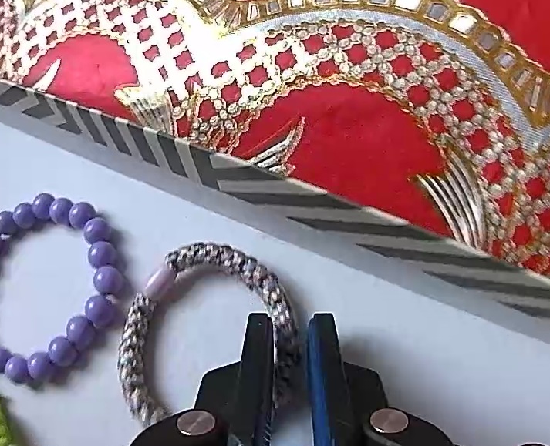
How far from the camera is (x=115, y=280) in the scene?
0.143m

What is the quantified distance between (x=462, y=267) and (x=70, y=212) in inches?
4.88

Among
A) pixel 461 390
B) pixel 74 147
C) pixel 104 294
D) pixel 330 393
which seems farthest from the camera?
pixel 74 147

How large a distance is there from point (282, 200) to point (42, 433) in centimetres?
10.6

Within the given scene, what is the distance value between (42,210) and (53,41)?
0.078m

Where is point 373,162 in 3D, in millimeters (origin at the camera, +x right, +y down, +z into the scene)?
(29, -18, 139)

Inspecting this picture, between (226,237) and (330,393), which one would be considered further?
(226,237)

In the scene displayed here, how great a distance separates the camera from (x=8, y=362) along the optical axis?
0.133 m

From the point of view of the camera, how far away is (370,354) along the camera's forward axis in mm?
128

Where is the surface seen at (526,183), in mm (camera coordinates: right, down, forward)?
(75, -11, 129)

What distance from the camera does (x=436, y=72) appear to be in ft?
0.441

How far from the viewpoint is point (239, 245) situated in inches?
5.79

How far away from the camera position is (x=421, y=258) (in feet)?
0.378

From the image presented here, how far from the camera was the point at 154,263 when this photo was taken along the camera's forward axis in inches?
5.83

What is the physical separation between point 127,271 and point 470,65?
0.126m

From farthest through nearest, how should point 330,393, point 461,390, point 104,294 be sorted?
point 104,294 > point 461,390 > point 330,393

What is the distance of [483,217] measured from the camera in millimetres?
132

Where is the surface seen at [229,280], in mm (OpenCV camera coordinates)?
(-14, 17, 143)

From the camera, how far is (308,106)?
0.144 m

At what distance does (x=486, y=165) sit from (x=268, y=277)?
0.239 feet

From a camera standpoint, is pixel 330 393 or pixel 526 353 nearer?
pixel 330 393

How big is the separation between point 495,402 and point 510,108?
0.087 metres
